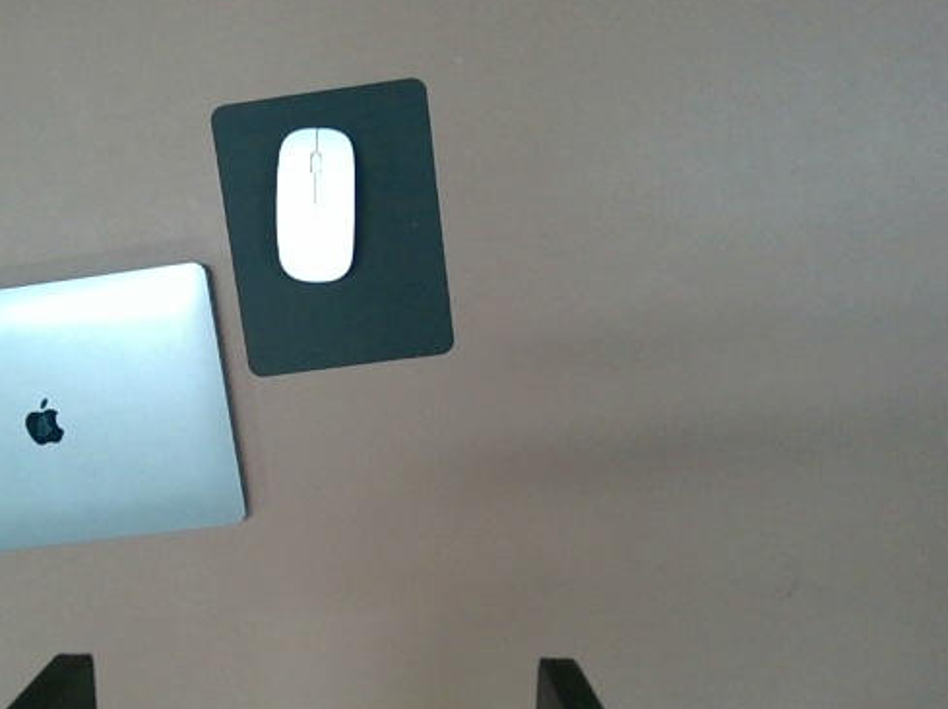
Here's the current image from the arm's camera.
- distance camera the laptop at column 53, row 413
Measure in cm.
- 60.5 cm
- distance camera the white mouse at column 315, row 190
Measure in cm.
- 55.3 cm
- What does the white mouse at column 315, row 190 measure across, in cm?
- 5.7 cm
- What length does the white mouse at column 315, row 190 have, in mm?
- 112 mm
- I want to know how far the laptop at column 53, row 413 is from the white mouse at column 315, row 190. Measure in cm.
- 27.5 cm
